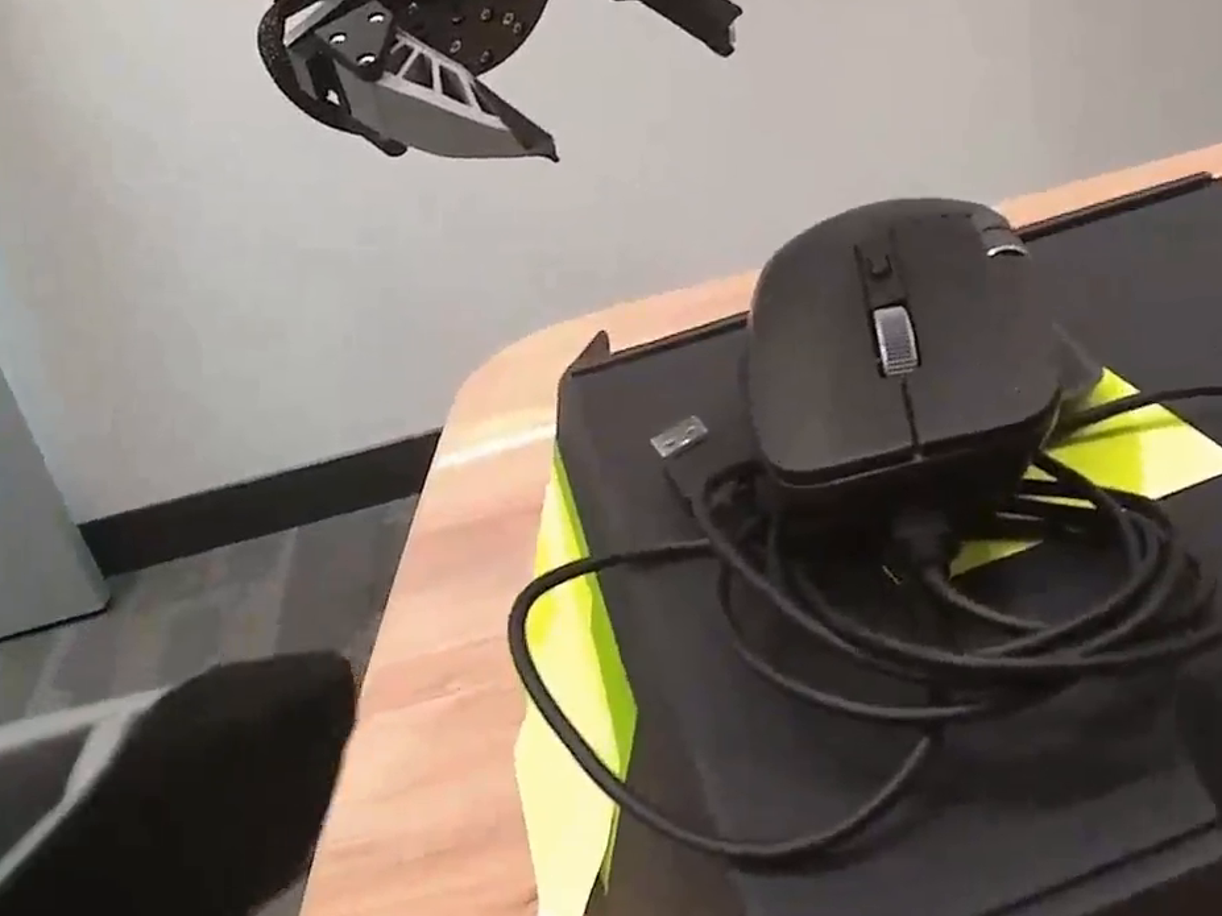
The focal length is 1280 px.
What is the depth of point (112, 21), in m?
1.844
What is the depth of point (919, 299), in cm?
24.7
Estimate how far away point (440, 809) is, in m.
0.428
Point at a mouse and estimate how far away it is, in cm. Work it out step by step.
Position in the image: (907, 347)
Endpoints: (747, 388), (1066, 337)
Size in pixels = sqrt((1066 - 747)^2 + (388 - 337)^2) = 323 px
Real size ≈ 6.1 cm
Depth = focal length * real size / size in pixels = 1280 * 6.1 / 323 = 24.2 cm
